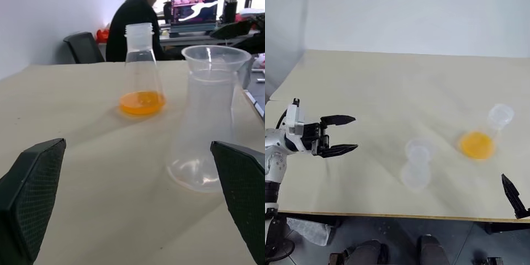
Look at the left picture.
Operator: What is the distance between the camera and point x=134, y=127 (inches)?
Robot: 15.8 in
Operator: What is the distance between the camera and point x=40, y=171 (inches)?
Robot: 2.7 in
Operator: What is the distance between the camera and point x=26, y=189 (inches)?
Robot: 2.4 in
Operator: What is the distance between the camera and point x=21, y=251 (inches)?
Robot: 2.4 in
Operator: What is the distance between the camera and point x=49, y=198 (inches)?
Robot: 3.1 in
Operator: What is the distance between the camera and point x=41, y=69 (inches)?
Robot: 33.4 in
